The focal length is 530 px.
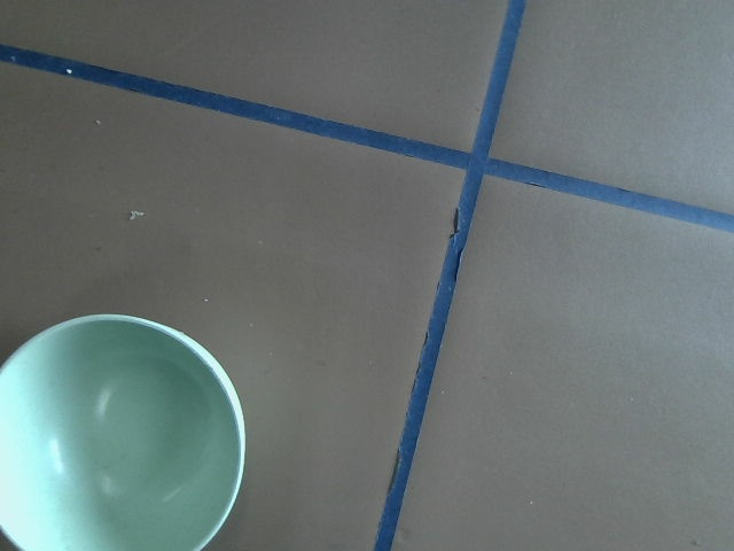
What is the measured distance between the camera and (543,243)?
1.035 ft

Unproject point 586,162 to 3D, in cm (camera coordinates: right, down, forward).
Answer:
(12.9, -6.6, 31.5)

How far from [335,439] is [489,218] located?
0.160 m

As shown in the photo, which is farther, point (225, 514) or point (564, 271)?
point (564, 271)

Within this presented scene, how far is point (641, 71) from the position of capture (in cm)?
31.4

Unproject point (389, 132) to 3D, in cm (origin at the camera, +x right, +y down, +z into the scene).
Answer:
(1.2, -8.4, 31.4)

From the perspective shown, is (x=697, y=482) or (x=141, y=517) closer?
(x=141, y=517)

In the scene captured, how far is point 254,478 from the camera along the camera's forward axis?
0.318 meters

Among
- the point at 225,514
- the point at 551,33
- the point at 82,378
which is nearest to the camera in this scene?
the point at 225,514

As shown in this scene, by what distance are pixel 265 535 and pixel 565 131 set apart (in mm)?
301

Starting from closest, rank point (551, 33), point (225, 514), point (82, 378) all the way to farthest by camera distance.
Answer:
1. point (225, 514)
2. point (82, 378)
3. point (551, 33)

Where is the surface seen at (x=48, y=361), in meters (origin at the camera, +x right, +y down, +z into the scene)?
(-0.165, 0.045, 0.273)

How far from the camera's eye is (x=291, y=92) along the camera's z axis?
31.4 cm

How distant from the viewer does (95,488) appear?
297mm

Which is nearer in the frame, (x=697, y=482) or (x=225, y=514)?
(x=225, y=514)

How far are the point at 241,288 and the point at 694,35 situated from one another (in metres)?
0.309

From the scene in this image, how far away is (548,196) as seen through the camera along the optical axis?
1.033 feet

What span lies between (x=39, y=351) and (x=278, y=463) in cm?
14.3

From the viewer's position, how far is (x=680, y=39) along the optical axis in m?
0.314

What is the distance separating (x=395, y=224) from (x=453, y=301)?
0.057 m

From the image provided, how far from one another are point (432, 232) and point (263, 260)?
4.02 inches

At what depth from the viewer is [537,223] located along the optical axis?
0.315 metres

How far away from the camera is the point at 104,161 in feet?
1.030
